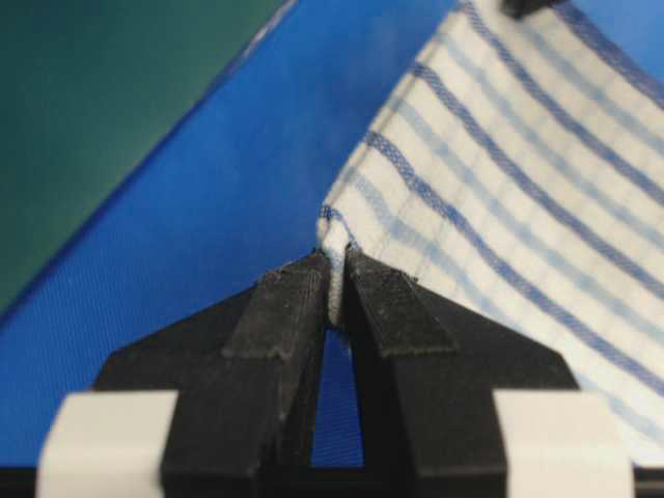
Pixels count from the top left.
Taking depth into account, the surface at (557, 183) and the surface at (137, 267) are 15.9 centimetres apart.
The camera is separated from the surface at (498, 286) by 22.7 centimetres.
The distance from the surface at (234, 25) to the surface at (331, 161) is 7.0 centimetres.
The surface at (234, 25) appears at a camera distance of 27.3 centimetres.
The depth of the surface at (331, 161) is 26.6 centimetres.
